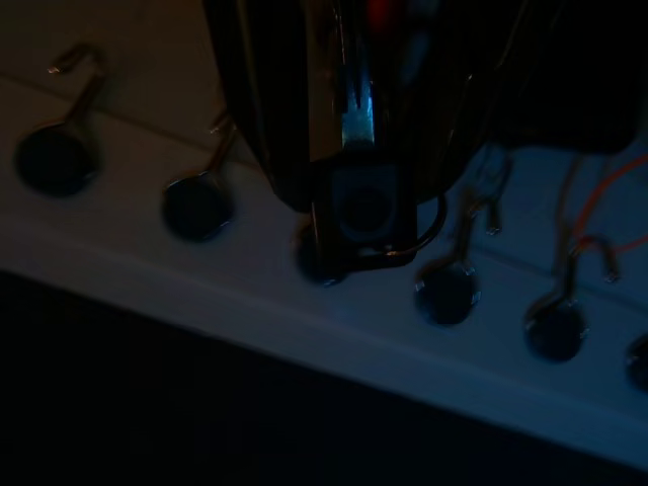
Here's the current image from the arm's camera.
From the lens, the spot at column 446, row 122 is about 0.079 m away.
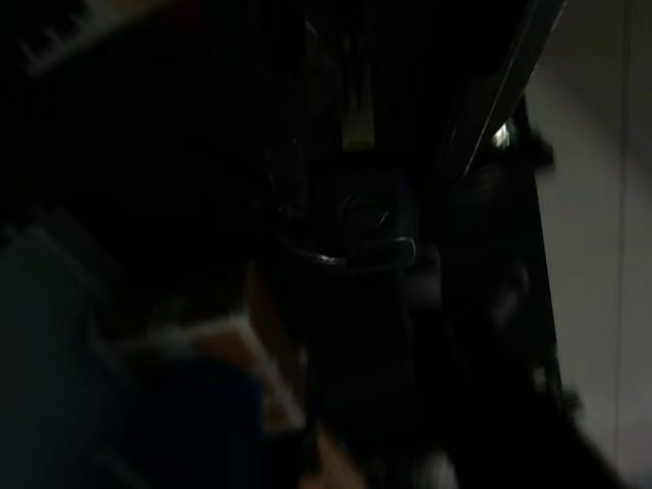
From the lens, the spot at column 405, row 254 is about 0.091 m away.
